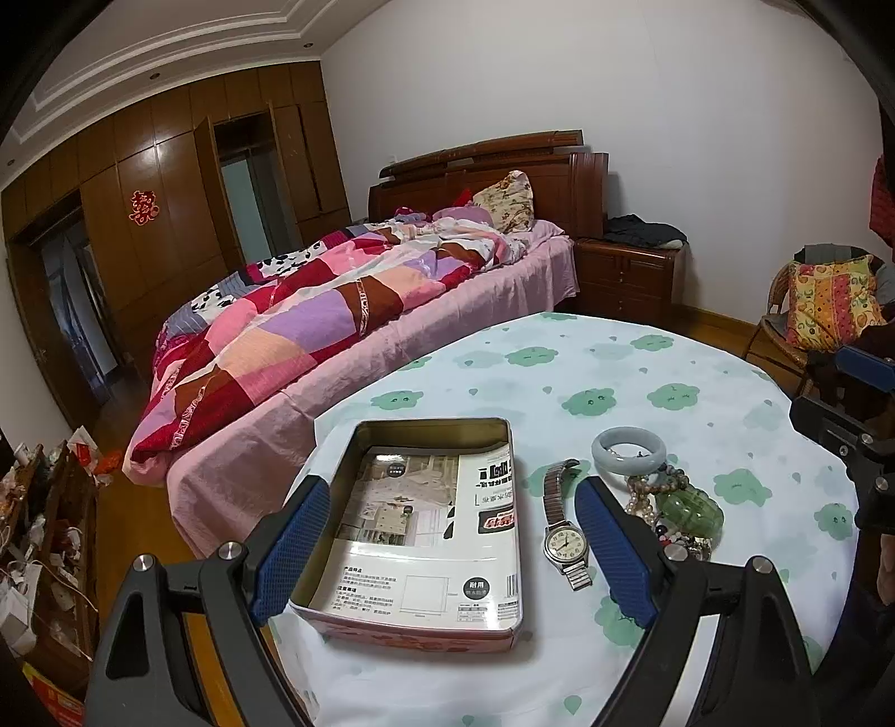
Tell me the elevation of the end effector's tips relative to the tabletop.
5.7 in
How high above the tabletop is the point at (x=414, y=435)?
0.8 in
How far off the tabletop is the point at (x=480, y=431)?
0.9 in
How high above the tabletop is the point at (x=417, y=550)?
0.0 in
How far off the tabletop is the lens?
9.7 in
